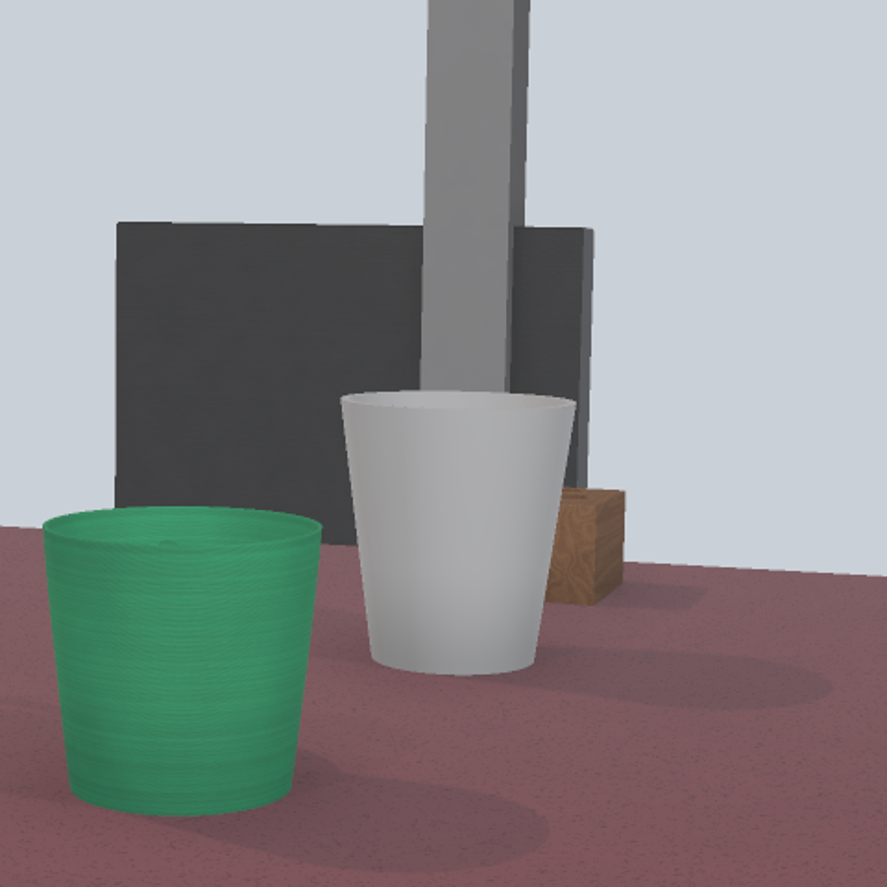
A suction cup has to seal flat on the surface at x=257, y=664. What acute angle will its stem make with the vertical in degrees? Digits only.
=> 84
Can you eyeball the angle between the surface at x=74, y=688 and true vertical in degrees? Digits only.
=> 7
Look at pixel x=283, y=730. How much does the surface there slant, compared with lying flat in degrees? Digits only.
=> 83
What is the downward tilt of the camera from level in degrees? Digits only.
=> 6
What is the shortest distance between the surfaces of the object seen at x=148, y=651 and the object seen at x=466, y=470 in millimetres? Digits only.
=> 115
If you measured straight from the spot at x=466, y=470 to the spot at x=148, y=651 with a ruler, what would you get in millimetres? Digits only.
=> 210
